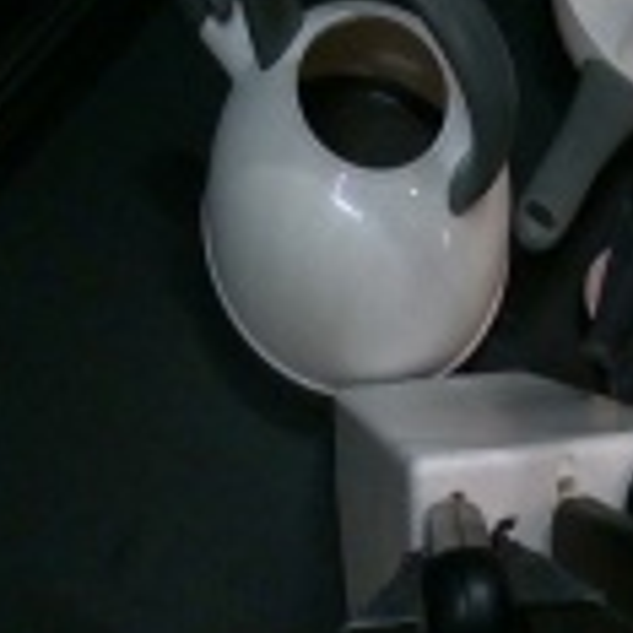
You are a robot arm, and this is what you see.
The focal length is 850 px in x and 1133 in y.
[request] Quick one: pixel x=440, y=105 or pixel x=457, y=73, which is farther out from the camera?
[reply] pixel x=440, y=105
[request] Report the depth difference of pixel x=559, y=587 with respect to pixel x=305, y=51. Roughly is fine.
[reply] -20 cm
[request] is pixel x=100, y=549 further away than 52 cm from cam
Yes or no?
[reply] no
